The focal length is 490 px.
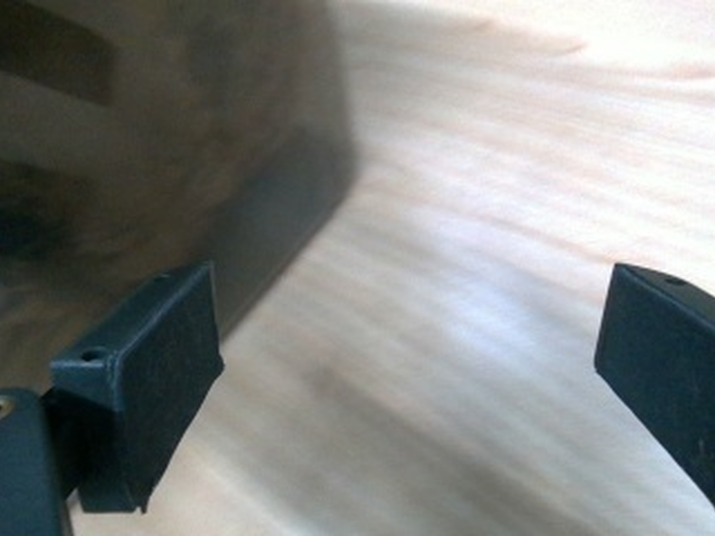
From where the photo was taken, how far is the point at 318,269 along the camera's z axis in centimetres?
17.1

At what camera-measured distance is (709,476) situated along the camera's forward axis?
71mm

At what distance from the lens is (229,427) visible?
0.149m

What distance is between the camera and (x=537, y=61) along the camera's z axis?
0.201 metres

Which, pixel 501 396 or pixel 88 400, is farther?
pixel 501 396

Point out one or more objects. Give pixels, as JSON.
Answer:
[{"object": "shiny wall", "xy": [108, 144]}]

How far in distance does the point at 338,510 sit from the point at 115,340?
0.296 ft

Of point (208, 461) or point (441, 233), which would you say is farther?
point (441, 233)

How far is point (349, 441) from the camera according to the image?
0.140m

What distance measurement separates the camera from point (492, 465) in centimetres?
13.0

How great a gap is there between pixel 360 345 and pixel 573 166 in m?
0.098

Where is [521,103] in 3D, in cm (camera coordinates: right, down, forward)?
(6.5, -6.5, 19.1)

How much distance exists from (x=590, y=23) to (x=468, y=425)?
0.179 metres

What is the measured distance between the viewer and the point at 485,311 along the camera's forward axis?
5.94 inches

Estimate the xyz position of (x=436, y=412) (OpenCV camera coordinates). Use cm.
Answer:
(2.3, 4.1, 13.9)

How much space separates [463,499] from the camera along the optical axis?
0.127 meters

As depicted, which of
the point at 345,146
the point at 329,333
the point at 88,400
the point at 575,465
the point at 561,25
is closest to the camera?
the point at 88,400

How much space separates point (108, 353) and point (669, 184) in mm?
171
